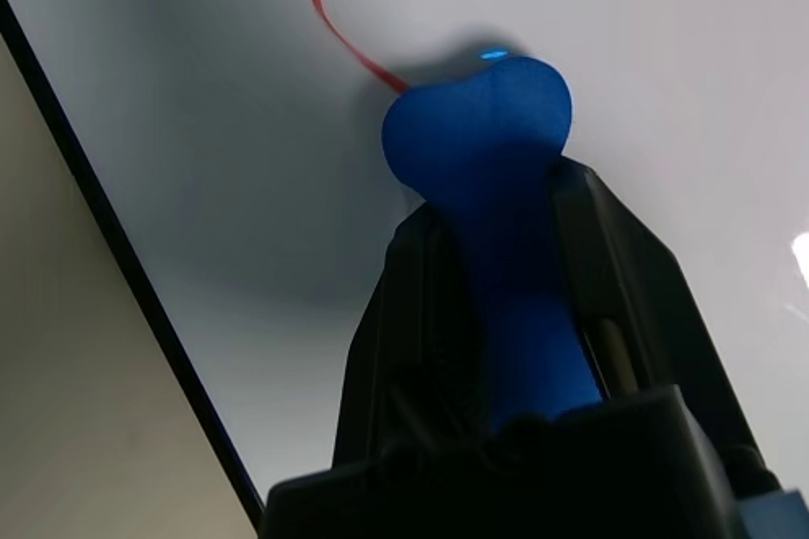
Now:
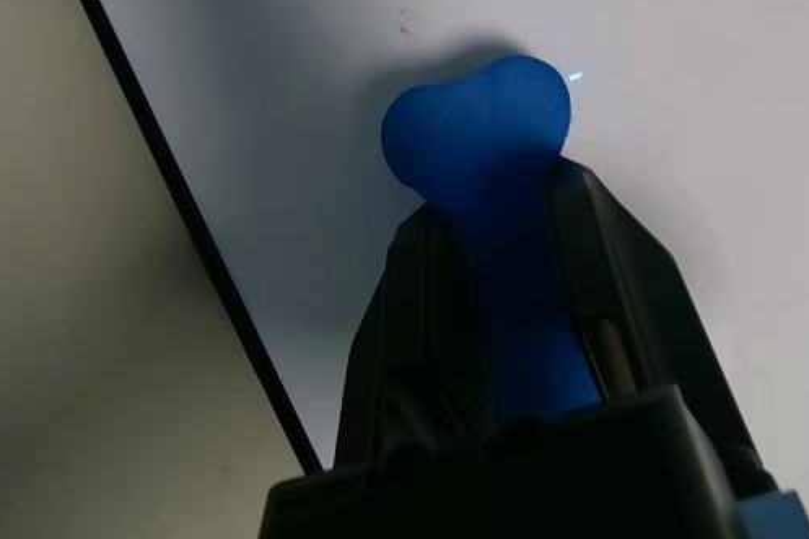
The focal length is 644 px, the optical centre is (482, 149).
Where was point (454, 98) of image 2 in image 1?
moved
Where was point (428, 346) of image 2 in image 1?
on the gripper
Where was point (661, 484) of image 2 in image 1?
on the gripper
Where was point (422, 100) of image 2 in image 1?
moved
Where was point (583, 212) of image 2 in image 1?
on the gripper
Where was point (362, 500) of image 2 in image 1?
on the gripper
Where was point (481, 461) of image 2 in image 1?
on the gripper
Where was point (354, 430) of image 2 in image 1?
on the gripper
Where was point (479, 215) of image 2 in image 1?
moved
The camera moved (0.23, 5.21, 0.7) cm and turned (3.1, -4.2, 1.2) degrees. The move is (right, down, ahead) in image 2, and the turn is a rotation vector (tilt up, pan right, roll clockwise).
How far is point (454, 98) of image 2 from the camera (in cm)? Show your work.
In image 1: it moved, so can't triangulate
Estimated depth ≈ 12.8 cm
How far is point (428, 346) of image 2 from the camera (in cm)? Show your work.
In image 1: it moves with the camera, so can't triangulate
Estimated depth ≈ 9.6 cm
